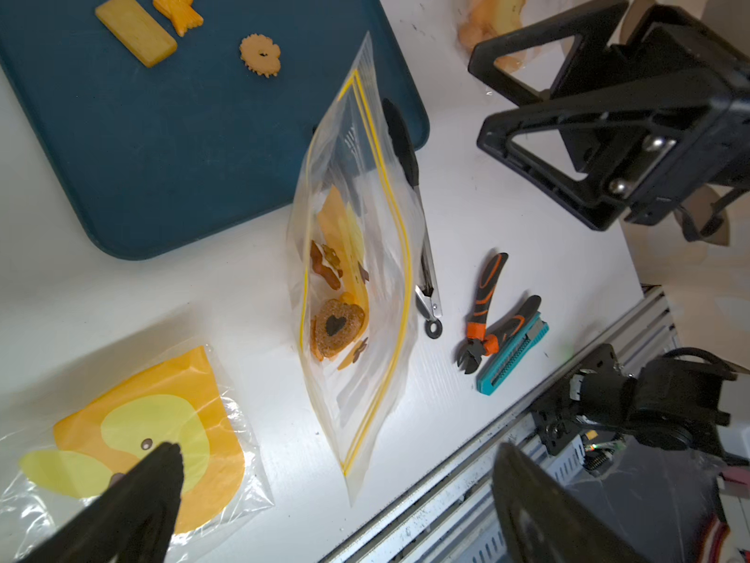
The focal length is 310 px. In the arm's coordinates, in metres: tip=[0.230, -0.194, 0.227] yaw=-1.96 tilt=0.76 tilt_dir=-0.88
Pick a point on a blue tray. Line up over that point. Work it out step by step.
Blue tray: at (175, 145)
Where the gripper would land: (243, 381)
Gap right in the image ≈ -0.071 m
Gap up in the image ≈ 0.197 m
Image right, in the arm's axes = (cos(yaw), sin(yaw)) = (cos(-1.96), sin(-1.96)) = (-0.379, -0.925)
Image up, in the arm's axes = (-sin(yaw), cos(yaw)) = (0.925, -0.379)
Move = gap right × image right + gap up × image up = -0.071 × (-0.379, -0.925) + 0.197 × (0.925, -0.379) = (0.209, -0.009) m
Goal = tip + move = (0.230, -0.194) + (0.209, -0.009) = (0.439, -0.203) m
Distance to move = √(0.209² + (-0.009)²) = 0.209 m
Lined up to begin with (within 0.02 m)? 0.209 ≥ 0.02, so no
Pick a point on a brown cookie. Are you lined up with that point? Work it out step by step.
Brown cookie: at (341, 317)
Where the gripper would land: (243, 381)
Gap right in the image ≈ 0.077 m
Gap up in the image ≈ 0.053 m
Image right, in the arm's axes = (cos(yaw), sin(yaw)) = (cos(-1.96), sin(-1.96)) = (-0.379, -0.925)
Image up, in the arm's axes = (-sin(yaw), cos(yaw)) = (0.925, -0.379)
Move = gap right × image right + gap up × image up = 0.077 × (-0.379, -0.925) + 0.053 × (0.925, -0.379) = (0.020, -0.091) m
Goal = tip + move = (0.230, -0.194) + (0.020, -0.091) = (0.250, -0.285) m
Distance to move = √(0.020² + (-0.091)²) = 0.093 m
Lined up (within 0.02 m)? 0.093 ≥ 0.02, so no
